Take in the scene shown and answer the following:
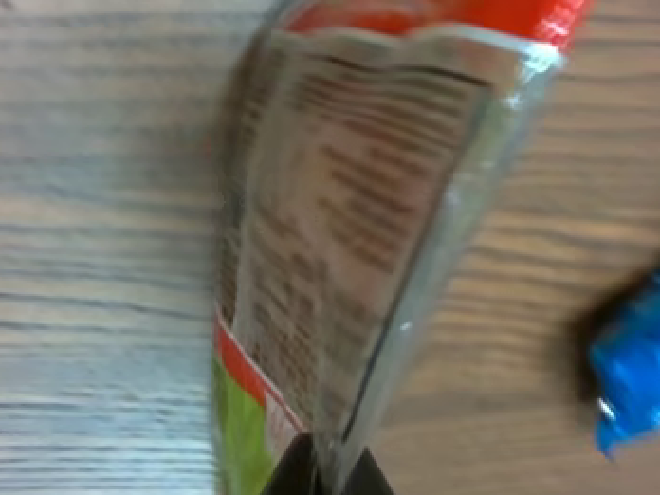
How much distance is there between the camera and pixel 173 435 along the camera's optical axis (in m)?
0.216

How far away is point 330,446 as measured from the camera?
87mm

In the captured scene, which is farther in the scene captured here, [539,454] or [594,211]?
[539,454]

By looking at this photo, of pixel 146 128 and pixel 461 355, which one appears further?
pixel 461 355

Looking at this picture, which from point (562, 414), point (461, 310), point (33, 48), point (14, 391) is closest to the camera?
point (33, 48)

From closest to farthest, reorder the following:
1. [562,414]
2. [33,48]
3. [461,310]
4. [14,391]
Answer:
[33,48] → [14,391] → [461,310] → [562,414]

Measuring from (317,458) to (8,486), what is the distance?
17.3 centimetres

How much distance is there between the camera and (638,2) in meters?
0.208

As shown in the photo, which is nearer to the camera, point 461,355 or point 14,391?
point 14,391

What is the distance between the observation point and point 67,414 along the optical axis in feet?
0.674

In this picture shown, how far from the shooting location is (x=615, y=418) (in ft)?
0.741

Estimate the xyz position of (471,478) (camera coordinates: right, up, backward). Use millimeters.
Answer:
(57, -94, -249)

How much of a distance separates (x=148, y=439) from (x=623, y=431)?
0.171 metres

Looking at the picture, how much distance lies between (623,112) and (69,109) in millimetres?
185

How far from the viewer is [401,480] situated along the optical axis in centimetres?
24.2

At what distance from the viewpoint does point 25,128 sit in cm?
17.9

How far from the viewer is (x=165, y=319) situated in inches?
8.03

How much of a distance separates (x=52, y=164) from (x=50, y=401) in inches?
3.12

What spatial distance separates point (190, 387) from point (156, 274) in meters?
0.043

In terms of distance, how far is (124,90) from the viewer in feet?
0.597

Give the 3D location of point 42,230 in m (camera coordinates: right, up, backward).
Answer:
(-0.088, 0.005, -0.188)

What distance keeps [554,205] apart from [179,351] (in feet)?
0.466

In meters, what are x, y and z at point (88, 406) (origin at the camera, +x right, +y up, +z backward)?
(-0.081, -0.054, -0.207)
